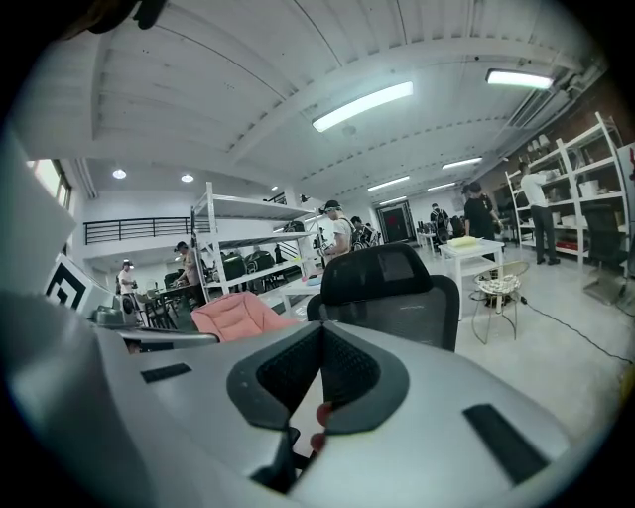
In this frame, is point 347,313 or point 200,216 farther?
point 200,216

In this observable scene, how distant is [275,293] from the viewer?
84.42 inches

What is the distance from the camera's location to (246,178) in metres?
2.400

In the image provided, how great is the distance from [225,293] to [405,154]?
14.147ft

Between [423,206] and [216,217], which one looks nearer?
[216,217]

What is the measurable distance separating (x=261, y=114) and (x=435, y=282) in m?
2.349

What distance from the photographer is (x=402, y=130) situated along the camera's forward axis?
6.941 feet

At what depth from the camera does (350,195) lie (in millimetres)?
5032

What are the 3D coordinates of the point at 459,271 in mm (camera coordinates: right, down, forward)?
(1419, 232, 1200)

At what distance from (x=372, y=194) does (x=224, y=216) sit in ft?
15.557

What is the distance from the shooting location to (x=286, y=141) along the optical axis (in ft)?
6.830

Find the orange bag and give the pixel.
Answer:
[319,414]

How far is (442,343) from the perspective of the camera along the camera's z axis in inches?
14.10

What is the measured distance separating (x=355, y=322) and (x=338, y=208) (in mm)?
1533

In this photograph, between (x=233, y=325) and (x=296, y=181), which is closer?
(x=233, y=325)

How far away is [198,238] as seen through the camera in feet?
4.820

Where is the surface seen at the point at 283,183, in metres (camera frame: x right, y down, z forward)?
(-0.847, -1.457, 3.092)

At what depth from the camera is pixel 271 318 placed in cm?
127.6
